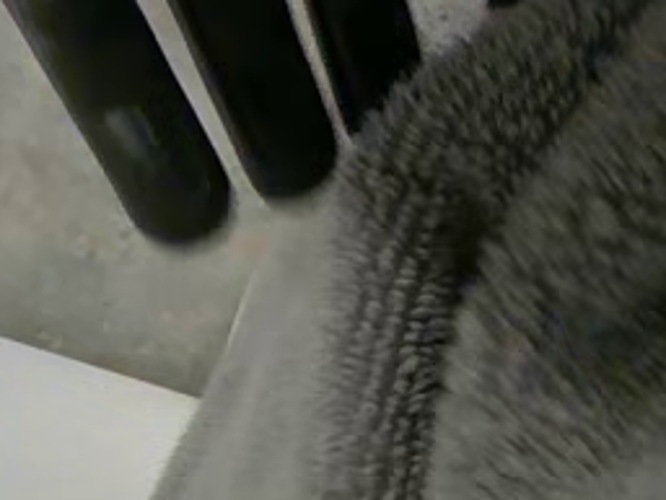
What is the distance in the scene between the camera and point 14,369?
48.8 cm

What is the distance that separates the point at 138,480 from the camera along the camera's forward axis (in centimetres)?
41.4

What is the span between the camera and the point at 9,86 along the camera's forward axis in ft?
1.648

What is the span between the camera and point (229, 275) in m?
0.545
